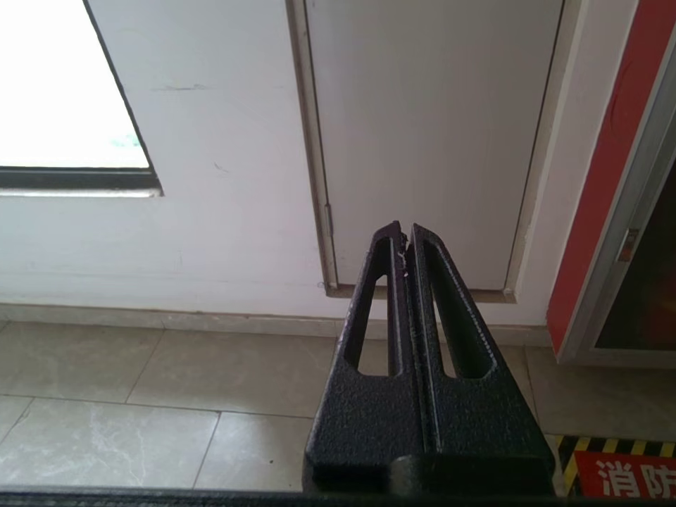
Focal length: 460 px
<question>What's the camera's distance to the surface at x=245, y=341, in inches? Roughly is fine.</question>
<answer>60in.</answer>
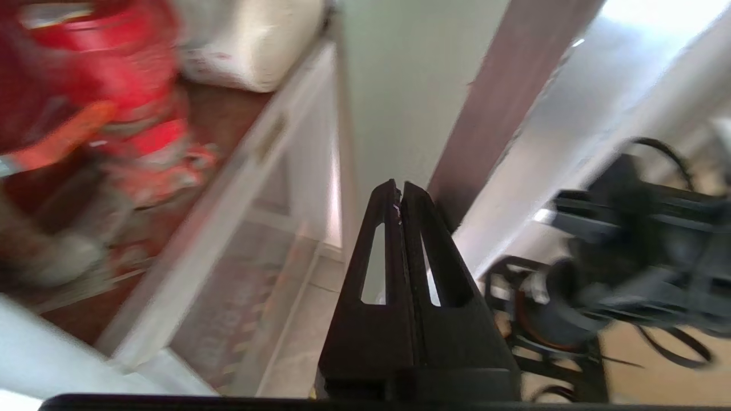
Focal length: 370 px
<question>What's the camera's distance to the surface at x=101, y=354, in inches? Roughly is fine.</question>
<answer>12in.</answer>
